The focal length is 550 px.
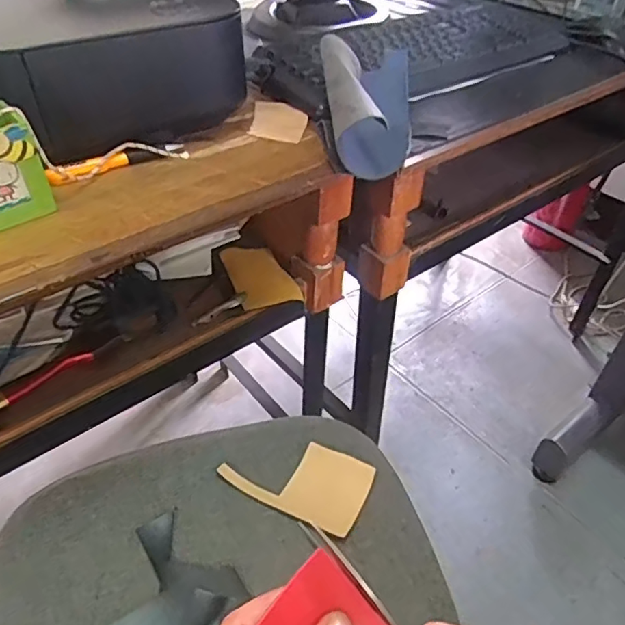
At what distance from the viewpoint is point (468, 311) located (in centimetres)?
153.1

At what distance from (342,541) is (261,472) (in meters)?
0.113

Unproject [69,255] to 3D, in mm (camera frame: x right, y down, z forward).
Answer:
(-185, -43, 415)

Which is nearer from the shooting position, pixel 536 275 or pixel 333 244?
pixel 333 244

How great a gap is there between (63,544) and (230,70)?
483 mm

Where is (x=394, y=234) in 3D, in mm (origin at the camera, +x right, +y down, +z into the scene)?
(95, -90, 637)

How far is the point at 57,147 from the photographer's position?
1.575 feet

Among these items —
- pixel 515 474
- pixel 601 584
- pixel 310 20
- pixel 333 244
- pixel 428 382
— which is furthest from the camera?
pixel 428 382

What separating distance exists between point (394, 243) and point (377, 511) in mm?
297

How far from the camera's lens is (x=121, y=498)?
0.551 m

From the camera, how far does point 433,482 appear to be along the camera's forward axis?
1.127 metres

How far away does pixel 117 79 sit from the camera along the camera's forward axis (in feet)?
1.593

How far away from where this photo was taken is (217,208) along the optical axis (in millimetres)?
462

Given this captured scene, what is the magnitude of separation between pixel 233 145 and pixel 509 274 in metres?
1.278

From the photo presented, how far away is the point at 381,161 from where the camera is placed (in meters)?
0.527

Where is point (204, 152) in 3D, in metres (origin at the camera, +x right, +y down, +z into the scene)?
(-0.107, -0.159, 0.542)

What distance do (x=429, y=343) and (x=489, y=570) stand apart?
0.576 m

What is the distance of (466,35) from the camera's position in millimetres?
738

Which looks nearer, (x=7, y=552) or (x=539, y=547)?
(x=7, y=552)

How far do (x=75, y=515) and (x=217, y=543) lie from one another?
14.4 centimetres

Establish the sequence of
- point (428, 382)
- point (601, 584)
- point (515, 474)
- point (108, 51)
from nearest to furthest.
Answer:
point (108, 51), point (601, 584), point (515, 474), point (428, 382)

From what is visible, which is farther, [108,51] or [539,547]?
[539,547]

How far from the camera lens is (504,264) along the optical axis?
1.677 m
